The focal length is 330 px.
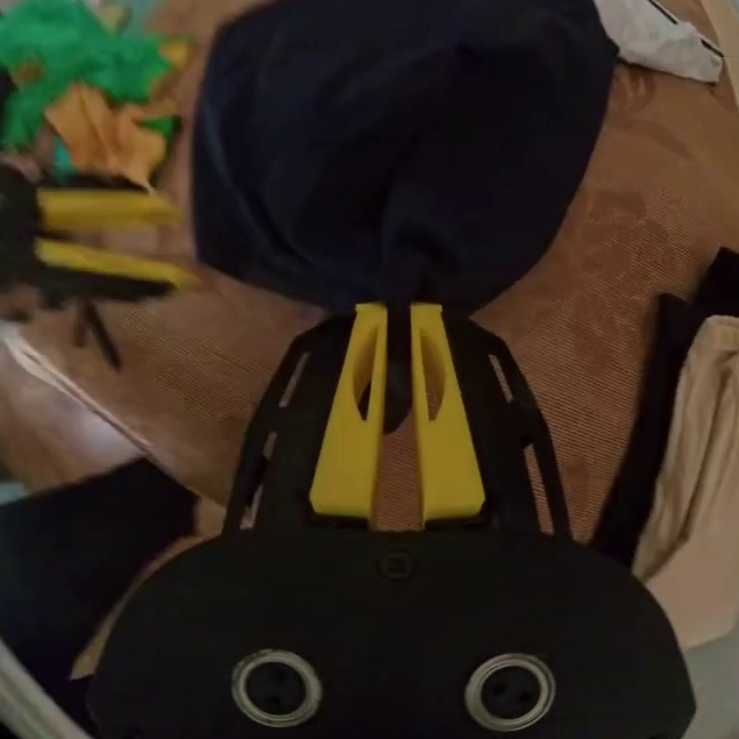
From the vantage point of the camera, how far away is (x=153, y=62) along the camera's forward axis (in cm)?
28.0

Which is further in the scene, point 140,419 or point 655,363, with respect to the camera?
point 140,419

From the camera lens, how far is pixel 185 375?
0.318 meters

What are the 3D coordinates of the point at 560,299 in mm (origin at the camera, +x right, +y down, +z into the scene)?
(165, -56, 249)

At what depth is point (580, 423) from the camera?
0.841ft

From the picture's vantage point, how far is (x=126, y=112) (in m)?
0.278

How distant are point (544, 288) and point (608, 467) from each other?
181 mm

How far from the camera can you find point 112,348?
1.090ft

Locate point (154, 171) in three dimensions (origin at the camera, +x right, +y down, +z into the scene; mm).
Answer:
(-279, -233, 314)

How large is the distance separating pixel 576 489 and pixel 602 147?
33.7 centimetres

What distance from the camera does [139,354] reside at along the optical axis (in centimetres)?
32.7

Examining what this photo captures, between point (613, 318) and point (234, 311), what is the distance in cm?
35.8

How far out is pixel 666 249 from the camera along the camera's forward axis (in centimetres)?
22.3

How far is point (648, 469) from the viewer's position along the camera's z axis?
235 millimetres

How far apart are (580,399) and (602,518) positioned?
0.426 feet

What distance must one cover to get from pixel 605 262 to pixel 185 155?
47.7cm

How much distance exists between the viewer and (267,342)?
0.984 ft

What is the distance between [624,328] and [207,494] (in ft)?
1.440

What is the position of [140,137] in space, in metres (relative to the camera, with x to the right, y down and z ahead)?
(-0.302, -0.275, 0.290)

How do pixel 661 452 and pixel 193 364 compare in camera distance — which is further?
pixel 193 364

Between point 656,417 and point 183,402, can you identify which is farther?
point 183,402
